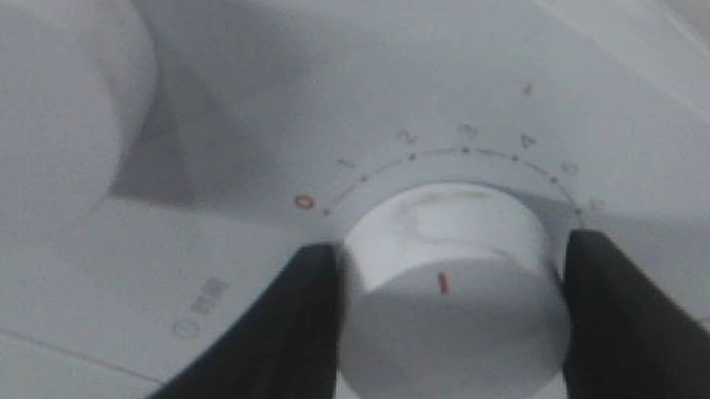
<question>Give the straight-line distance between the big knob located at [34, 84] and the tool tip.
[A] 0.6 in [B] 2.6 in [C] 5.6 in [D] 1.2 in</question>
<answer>[B]</answer>
